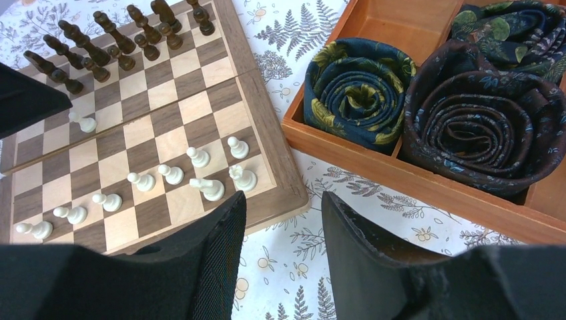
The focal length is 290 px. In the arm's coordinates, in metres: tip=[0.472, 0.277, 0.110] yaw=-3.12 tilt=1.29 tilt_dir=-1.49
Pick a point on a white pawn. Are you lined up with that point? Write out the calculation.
White pawn: at (173, 175)
Where the gripper would land, going straight down: (308, 232)
Error right in the image ≈ -0.112 m
Error up in the image ≈ 0.046 m
Image right, in the arm's axes = (cos(yaw), sin(yaw)) = (cos(-3.12), sin(-3.12)) = (-1.000, -0.022)
Image up, in the arm's axes = (-sin(yaw), cos(yaw)) = (0.022, -1.000)
Move = error right × image right + error up × image up = -0.112 × (-1.000, -0.022) + 0.046 × (0.022, -1.000) = (0.113, -0.044) m
Target = tip + move = (0.472, 0.277) + (0.113, -0.044) = (0.585, 0.233) m
Distance to move = √(0.113² + (-0.044)²) = 0.121 m
Lined up (within 0.02 m)? 0.121 ≥ 0.02, so no
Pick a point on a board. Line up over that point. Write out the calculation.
Board: at (211, 107)
Where the gripper would land, going straight down: (308, 232)
Error right in the image ≈ -0.087 m
Error up in the image ≈ 0.116 m
Image right, in the arm's axes = (cos(yaw), sin(yaw)) = (cos(-3.12), sin(-3.12)) = (-1.000, -0.022)
Image up, in the arm's axes = (-sin(yaw), cos(yaw)) = (0.022, -1.000)
Move = error right × image right + error up × image up = -0.087 × (-1.000, -0.022) + 0.116 × (0.022, -1.000) = (0.090, -0.114) m
Target = tip + move = (0.472, 0.277) + (0.090, -0.114) = (0.562, 0.163) m
Distance to move = √(0.090² + (-0.114)²) = 0.145 m
Lined up already (within 0.02 m)? 0.145 ≥ 0.02, so no
